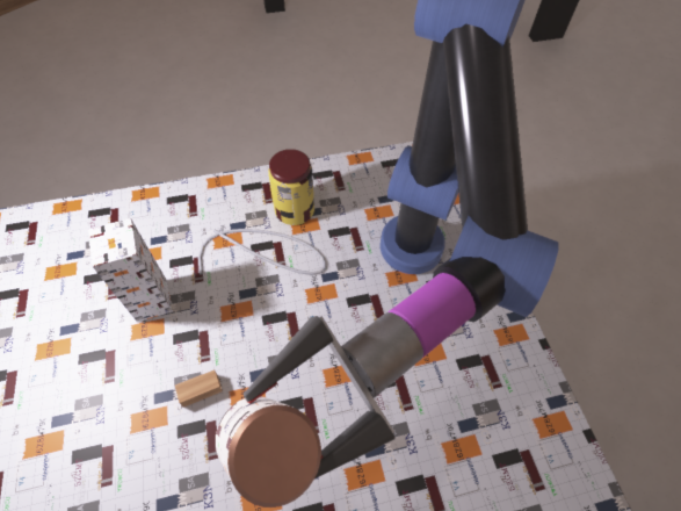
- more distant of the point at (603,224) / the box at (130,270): point at (603,224)
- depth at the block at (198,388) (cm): 77.4
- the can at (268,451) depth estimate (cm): 38.5
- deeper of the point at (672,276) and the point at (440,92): point at (672,276)
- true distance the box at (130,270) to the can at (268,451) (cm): 44.9
